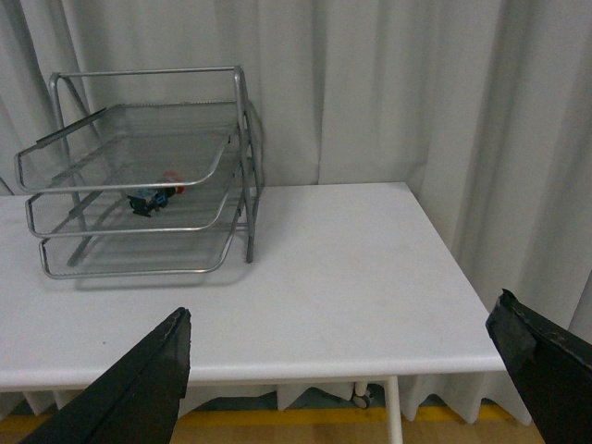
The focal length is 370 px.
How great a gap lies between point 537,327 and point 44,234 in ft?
1.759

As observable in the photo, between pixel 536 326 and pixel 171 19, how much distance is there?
0.695 meters

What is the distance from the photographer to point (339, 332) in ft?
1.465

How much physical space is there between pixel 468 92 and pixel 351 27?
0.232 metres

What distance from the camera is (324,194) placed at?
773mm

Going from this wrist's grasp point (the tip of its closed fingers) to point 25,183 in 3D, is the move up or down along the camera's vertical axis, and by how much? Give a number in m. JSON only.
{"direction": "up", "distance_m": 0.077}

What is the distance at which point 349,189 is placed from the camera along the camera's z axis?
0.794 m

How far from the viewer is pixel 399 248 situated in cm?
60.2

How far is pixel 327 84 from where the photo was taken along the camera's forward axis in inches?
26.32

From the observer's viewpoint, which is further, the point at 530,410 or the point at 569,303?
the point at 569,303

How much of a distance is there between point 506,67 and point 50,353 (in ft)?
2.663

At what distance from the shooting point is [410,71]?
2.194 ft

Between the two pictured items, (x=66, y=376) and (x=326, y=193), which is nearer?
(x=66, y=376)

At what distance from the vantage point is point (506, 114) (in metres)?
0.673

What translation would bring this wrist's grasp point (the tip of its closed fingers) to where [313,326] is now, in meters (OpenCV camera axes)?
(0.013, 0.102, 0.355)

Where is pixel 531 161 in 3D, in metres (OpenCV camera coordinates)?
(0.426, -0.118, 0.661)

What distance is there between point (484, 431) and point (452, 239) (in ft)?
2.166

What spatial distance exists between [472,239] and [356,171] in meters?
0.293

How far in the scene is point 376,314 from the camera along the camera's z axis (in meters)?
0.472

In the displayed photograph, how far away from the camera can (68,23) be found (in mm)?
595

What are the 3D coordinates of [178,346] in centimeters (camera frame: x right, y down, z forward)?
(-2.9, 3.0, 9.0)

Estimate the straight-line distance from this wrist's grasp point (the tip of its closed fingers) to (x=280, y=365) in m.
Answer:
0.335

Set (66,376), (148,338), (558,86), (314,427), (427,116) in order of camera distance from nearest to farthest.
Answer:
1. (148,338)
2. (66,376)
3. (558,86)
4. (427,116)
5. (314,427)

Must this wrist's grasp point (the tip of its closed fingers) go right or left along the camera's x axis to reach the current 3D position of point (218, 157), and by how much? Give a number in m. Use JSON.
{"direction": "left", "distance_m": 0.104}

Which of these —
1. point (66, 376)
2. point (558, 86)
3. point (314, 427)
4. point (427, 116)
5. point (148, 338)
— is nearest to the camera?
point (148, 338)

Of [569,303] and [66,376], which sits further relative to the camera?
[569,303]

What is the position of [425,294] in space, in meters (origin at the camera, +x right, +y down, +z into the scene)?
(0.176, 0.093, 0.503)
